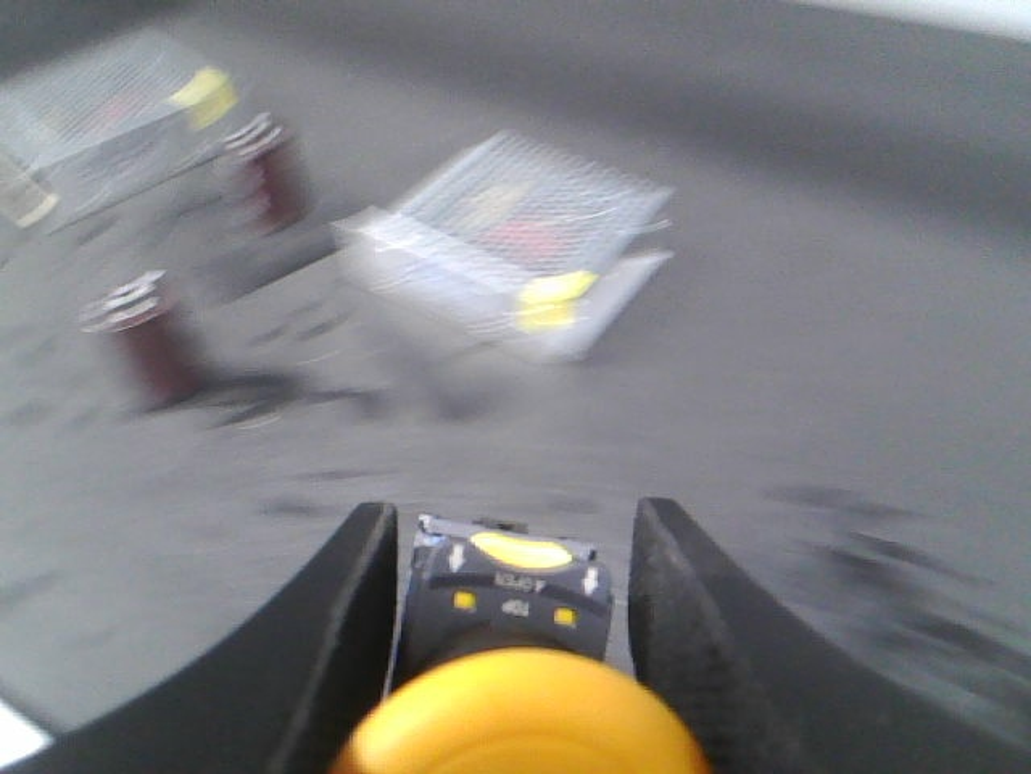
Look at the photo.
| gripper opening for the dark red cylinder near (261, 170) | 5cm |
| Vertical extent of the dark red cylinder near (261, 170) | 5cm |
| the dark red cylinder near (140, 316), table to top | 5cm |
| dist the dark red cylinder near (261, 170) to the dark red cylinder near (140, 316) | 13cm |
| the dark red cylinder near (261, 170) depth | 44cm |
